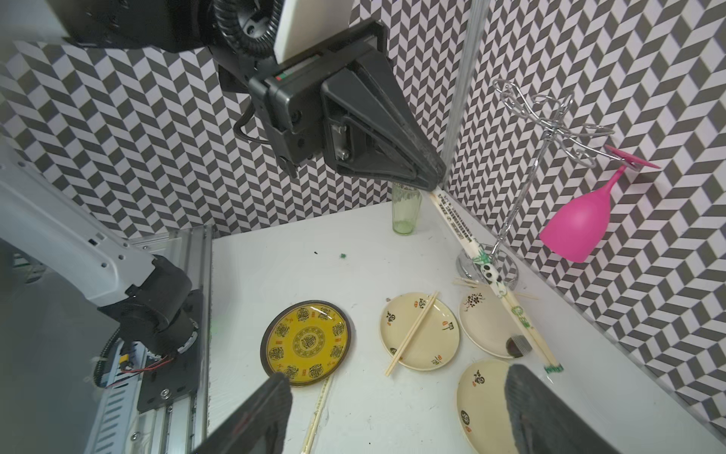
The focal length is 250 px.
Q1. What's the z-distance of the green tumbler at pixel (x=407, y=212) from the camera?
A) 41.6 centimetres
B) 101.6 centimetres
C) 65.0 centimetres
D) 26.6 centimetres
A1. C) 65.0 centimetres

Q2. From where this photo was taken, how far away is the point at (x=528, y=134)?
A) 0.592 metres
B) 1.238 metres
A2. A) 0.592 metres

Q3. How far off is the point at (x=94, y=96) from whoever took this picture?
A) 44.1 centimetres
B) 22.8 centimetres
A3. A) 44.1 centimetres

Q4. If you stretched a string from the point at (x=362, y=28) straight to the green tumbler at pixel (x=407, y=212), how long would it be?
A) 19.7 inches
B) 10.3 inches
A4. A) 19.7 inches

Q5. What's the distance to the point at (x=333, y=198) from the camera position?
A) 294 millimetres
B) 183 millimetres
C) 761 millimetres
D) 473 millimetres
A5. C) 761 millimetres

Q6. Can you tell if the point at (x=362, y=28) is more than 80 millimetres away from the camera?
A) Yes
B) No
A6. A) Yes

